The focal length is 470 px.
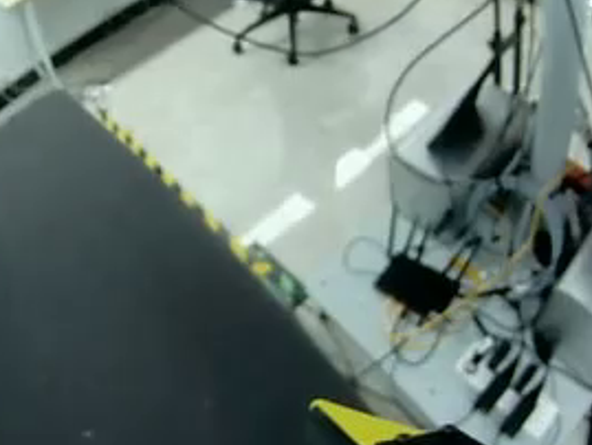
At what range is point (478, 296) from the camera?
1.085m

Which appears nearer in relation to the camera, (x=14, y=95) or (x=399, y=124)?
(x=399, y=124)

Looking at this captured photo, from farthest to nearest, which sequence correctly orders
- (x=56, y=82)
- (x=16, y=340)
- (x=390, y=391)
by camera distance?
1. (x=56, y=82)
2. (x=390, y=391)
3. (x=16, y=340)

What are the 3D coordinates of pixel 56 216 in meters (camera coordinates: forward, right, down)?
(0.633, -0.358, -0.009)

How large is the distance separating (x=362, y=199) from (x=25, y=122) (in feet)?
3.447

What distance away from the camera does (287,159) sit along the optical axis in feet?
5.745

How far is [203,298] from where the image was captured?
48.6cm

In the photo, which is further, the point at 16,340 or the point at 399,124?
the point at 399,124

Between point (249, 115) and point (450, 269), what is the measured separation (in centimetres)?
116.9

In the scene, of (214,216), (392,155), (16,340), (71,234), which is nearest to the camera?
(16,340)

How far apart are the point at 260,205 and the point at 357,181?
34.9 centimetres

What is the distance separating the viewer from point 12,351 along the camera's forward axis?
0.482 metres

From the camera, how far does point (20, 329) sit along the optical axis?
0.502 metres

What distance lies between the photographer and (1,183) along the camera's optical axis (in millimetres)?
744

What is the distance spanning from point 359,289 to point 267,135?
0.880 m

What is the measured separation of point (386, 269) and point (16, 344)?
0.927 meters

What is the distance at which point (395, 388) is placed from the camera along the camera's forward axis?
104.2 centimetres

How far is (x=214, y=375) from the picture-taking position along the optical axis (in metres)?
0.424

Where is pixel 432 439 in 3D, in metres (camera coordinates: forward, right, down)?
(0.088, 0.032, 0.044)

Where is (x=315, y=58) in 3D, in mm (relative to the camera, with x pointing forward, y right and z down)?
(2167, 130, -780)

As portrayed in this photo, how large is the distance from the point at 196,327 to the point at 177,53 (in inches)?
96.20

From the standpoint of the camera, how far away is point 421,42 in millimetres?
2071

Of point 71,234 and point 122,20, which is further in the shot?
point 122,20
